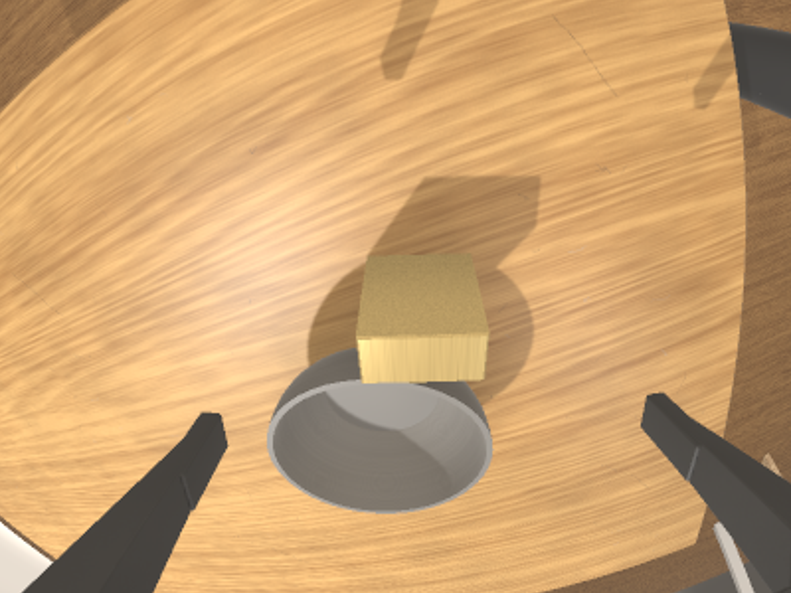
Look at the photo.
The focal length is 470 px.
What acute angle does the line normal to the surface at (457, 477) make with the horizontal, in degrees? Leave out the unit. 7
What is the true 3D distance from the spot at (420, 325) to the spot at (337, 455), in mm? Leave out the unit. 121
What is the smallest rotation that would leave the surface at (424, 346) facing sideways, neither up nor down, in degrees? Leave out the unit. 88
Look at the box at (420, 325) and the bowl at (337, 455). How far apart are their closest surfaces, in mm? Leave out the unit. 4
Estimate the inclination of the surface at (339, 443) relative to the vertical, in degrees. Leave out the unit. 40
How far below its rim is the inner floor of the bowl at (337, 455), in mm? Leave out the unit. 40
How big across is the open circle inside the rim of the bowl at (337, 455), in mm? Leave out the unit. 95
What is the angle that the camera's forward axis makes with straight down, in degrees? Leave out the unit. 34
